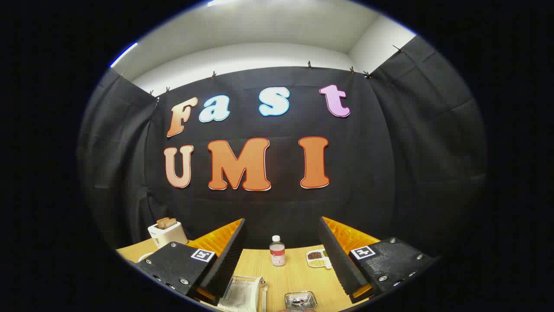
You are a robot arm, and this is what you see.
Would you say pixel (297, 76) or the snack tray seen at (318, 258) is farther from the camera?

Pixel (297, 76)

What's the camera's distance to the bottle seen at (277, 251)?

40.3 cm

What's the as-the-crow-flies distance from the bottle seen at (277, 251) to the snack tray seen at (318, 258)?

19.5 cm

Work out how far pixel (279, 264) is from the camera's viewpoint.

39.3 cm

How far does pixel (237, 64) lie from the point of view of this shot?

83.7 cm

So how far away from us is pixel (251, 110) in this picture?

73.0 cm

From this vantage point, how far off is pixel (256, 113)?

72.5 cm

